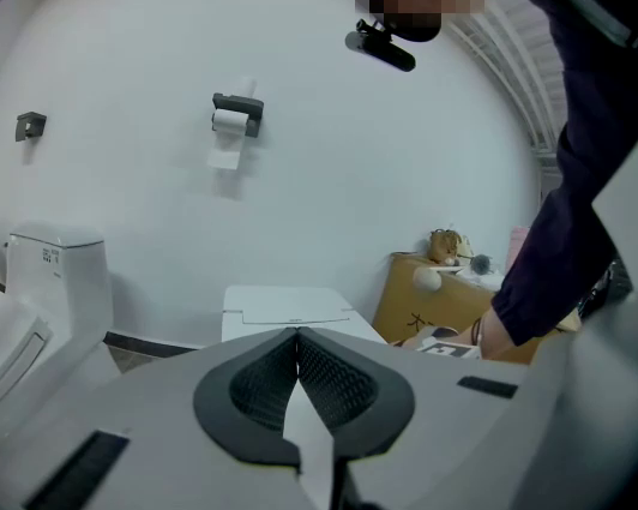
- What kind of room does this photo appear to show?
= A bathroom or mock bathroom
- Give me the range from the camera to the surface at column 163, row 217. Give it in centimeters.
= 49.8
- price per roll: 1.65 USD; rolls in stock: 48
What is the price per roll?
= The price per roll is 1.65 USD.
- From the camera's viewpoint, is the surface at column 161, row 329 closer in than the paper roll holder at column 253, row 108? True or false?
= false
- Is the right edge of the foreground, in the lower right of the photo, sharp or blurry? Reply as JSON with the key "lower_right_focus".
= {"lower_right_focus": "blurry"}
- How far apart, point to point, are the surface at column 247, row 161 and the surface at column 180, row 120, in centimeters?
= 29.4
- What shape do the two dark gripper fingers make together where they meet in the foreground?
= They come together at a point, forming an upside-down V.
